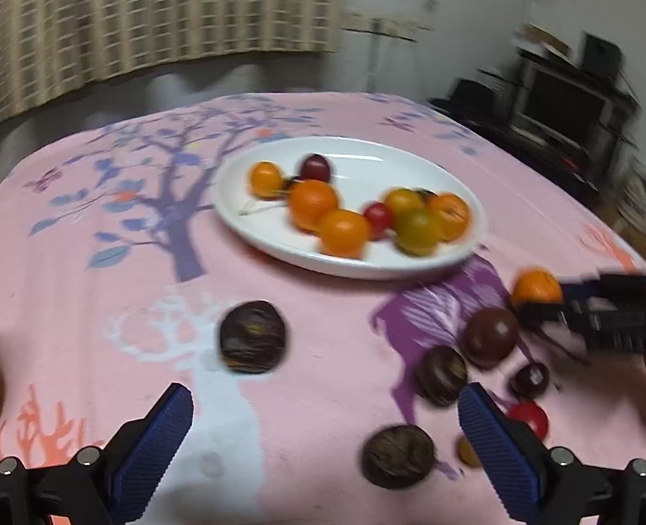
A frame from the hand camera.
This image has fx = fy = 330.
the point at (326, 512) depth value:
12 cm.
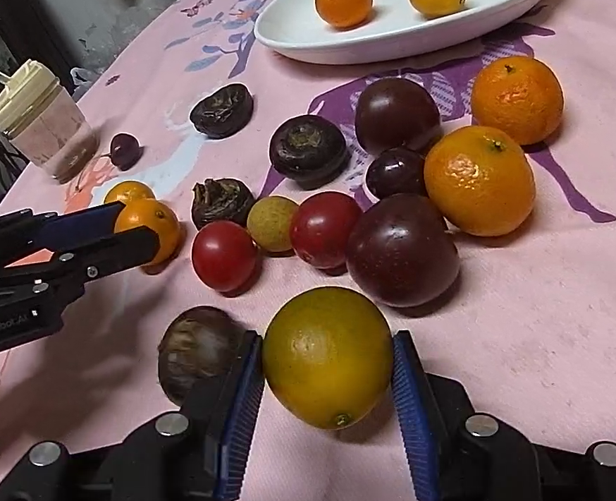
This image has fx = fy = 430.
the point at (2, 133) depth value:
35 cm.
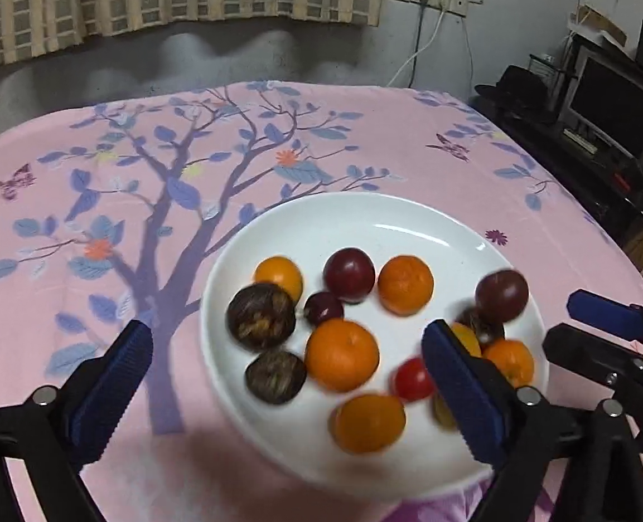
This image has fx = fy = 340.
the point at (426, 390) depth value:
19 cm.
